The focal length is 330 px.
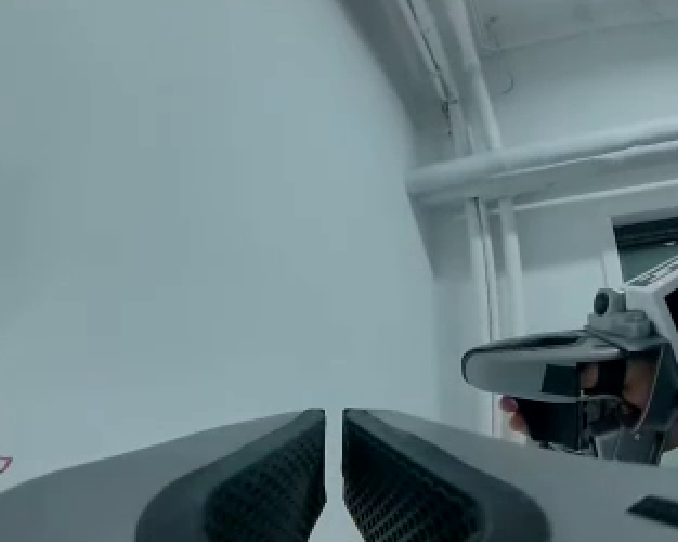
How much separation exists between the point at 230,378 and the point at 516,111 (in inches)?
91.10

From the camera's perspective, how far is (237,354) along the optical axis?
2.332 feet

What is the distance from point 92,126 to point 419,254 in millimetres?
1722

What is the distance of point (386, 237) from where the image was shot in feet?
4.974

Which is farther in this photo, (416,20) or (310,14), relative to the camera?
(416,20)

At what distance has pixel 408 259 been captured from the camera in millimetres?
1735

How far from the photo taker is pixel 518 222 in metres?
1.978

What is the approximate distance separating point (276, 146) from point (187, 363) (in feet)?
2.070

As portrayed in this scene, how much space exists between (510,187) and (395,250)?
85.7cm

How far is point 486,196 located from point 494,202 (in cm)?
13.1

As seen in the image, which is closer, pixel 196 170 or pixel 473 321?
pixel 196 170

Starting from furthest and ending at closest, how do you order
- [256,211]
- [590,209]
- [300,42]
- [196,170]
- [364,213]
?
[590,209]
[364,213]
[300,42]
[256,211]
[196,170]

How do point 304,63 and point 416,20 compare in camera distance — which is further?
point 416,20

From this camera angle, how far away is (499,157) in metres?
1.615

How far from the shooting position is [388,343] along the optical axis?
55.77 inches

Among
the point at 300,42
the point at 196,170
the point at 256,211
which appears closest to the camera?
the point at 196,170

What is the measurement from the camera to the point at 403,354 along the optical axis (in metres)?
1.558

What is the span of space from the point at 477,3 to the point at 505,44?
0.377 m

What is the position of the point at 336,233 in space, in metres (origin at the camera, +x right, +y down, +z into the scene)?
(-0.007, -0.134, 1.143)

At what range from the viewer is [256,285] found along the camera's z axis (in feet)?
2.575

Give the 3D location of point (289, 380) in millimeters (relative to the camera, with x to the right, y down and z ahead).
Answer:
(-134, 298, 860)

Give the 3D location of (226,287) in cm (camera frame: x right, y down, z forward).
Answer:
(-24.9, 3.8, 69.9)

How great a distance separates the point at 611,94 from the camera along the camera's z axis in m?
1.627
